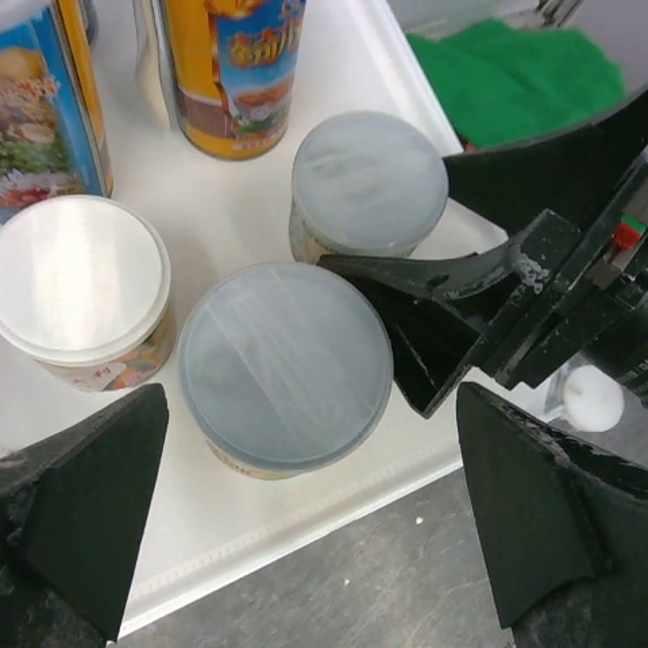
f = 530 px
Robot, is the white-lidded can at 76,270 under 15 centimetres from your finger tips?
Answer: yes
